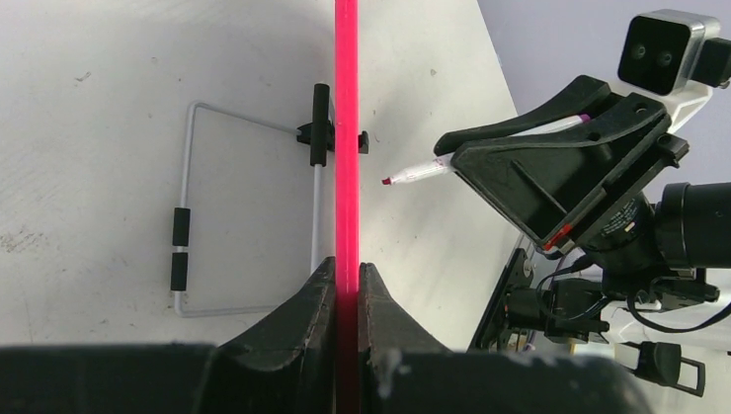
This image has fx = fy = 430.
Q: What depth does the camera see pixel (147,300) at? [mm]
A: 279
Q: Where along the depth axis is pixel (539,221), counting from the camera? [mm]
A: 252
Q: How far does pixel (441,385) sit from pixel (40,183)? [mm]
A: 284
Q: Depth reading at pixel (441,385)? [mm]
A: 31
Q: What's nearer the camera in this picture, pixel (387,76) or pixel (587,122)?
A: pixel (587,122)
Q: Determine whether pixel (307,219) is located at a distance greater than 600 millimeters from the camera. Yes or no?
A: no
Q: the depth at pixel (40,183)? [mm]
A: 240
